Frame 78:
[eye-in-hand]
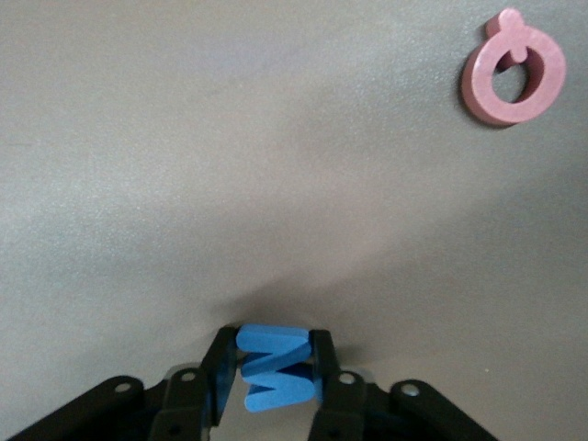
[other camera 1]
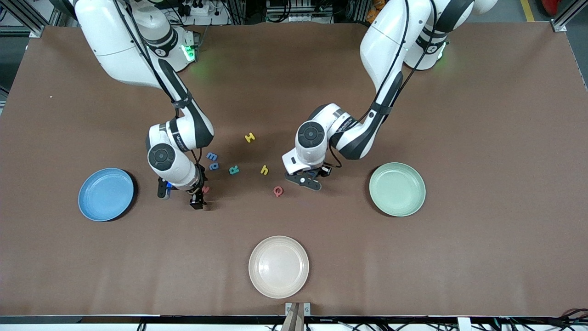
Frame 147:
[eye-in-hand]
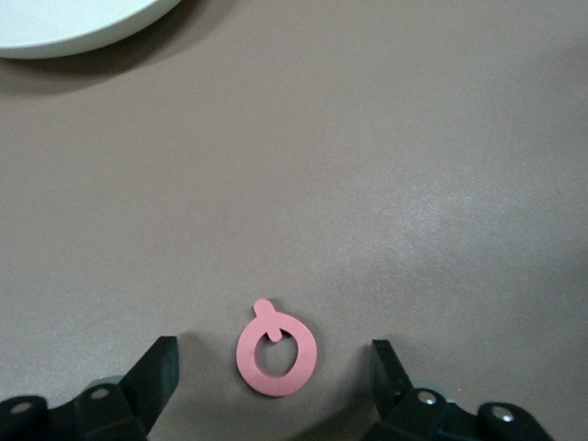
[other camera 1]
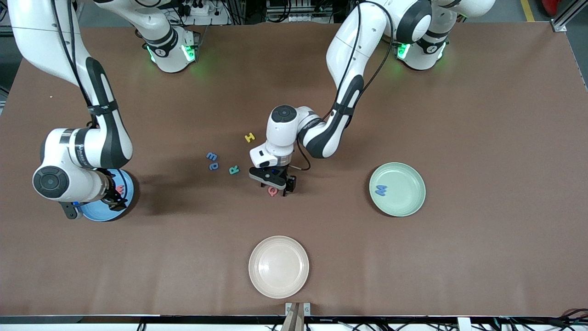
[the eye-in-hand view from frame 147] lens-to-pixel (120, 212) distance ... 6.7 inches
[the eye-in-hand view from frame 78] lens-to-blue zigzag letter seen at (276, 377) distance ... 5.6 inches
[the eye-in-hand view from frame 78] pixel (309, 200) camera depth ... 5.6 inches
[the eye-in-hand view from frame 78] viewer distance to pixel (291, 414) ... 6.3 inches
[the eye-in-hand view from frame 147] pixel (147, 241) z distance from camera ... 6.5 inches
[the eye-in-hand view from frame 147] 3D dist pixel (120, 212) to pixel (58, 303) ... 1.9 inches
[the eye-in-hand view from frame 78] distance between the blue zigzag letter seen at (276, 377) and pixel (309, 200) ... 2.8 inches
